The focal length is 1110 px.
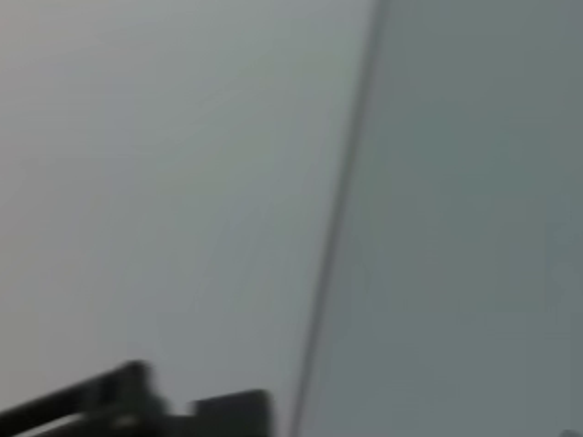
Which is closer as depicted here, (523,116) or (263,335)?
(523,116)

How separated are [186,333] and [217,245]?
0.069 metres

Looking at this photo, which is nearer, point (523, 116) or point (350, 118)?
point (523, 116)

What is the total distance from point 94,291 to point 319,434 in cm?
18.8

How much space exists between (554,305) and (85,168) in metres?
0.338

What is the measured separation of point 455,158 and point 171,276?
0.720 feet

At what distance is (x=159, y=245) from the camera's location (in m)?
0.811

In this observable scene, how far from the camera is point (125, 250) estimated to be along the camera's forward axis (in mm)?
799

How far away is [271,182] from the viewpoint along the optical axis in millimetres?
861

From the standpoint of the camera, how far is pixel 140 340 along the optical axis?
798mm

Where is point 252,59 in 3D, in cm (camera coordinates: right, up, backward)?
(-3.0, 12.3, -86.4)

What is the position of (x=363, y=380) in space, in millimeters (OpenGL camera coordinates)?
(51, -115, -790)

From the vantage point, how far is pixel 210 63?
84.6cm

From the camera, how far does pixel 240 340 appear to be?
83.4 cm

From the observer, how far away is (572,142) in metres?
0.695

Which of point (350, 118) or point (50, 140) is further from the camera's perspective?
point (350, 118)

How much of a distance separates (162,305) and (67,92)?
0.536 feet

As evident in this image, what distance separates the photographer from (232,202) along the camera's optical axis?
2.768ft

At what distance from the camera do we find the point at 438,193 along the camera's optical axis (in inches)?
30.87

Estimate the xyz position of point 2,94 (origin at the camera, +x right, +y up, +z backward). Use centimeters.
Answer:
(-19.2, 8.4, -77.1)

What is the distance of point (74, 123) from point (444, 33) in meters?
0.278
